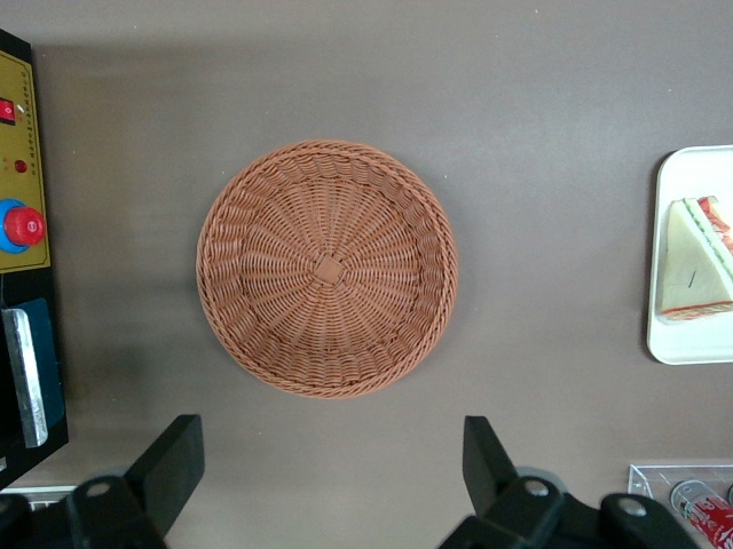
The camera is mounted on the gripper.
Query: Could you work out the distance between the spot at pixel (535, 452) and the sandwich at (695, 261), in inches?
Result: 12.1
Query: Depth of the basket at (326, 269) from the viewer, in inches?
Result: 21.1
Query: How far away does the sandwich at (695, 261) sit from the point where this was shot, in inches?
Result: 20.2
